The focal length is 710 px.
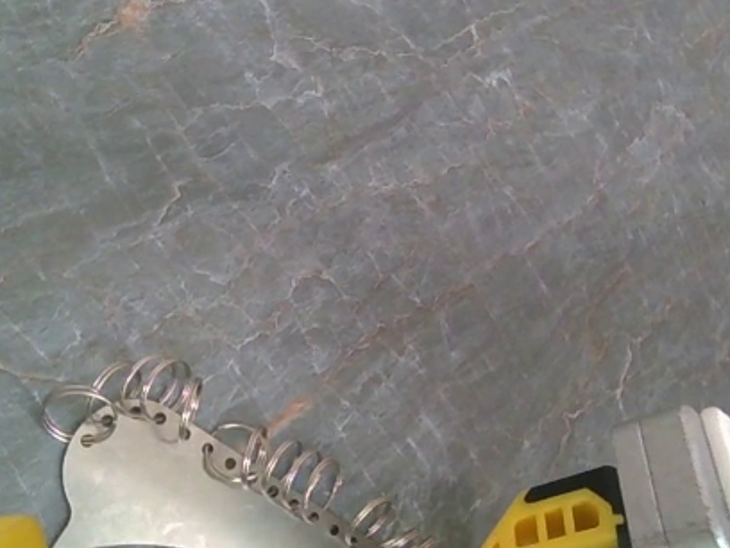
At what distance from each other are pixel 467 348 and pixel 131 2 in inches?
8.20

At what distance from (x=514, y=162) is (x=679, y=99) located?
0.690ft

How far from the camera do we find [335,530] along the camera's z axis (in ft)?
0.891

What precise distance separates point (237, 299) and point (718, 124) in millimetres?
445

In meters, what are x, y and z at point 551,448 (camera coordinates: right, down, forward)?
(0.094, 0.087, 0.350)

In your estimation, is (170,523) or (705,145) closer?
(170,523)

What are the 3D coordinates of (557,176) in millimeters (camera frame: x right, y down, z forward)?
(113, -57, 409)

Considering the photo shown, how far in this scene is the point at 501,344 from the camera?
1.143 ft

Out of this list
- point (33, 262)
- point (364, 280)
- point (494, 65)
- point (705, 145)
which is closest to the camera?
point (33, 262)

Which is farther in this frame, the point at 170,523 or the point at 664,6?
the point at 664,6

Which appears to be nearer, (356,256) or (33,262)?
(33,262)

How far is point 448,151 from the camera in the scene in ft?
1.181

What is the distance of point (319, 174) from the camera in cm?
31.0

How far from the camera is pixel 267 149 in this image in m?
0.297

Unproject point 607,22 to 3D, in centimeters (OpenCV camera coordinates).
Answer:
(17.0, -17.6, 48.6)

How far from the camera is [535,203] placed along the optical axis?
0.390 metres

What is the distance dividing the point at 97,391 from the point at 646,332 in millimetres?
320

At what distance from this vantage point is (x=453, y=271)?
342 mm

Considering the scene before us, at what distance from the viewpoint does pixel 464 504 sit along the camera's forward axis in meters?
0.311

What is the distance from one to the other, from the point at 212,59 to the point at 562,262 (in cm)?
21.6

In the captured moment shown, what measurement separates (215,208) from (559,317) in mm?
198

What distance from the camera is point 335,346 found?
29.3cm

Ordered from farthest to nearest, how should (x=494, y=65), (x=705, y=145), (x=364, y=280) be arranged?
(x=705, y=145) > (x=494, y=65) > (x=364, y=280)
